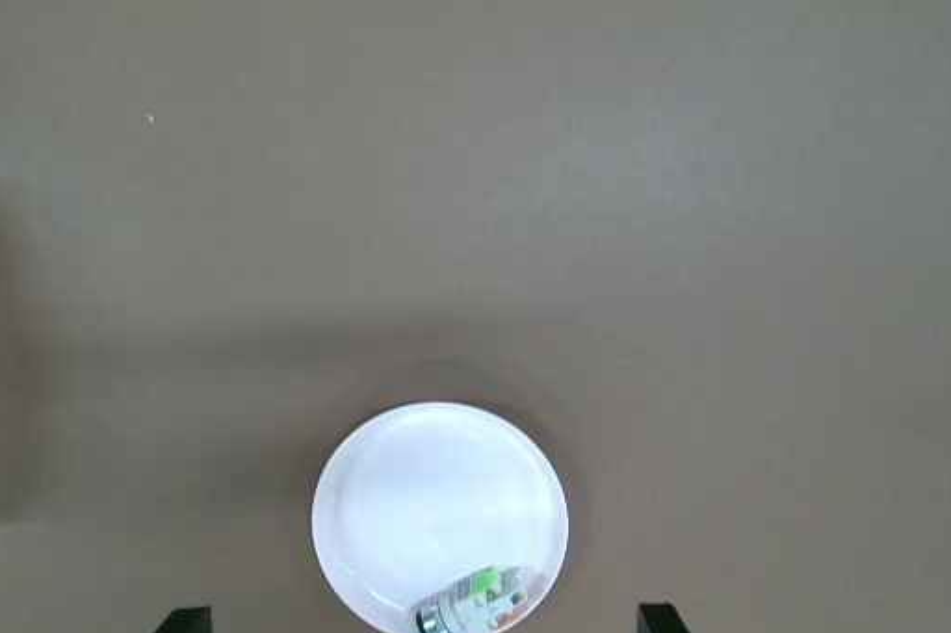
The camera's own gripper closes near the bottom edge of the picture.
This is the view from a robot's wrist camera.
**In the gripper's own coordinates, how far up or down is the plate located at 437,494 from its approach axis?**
Down: 0.082 meters

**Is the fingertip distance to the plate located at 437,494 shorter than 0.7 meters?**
Yes

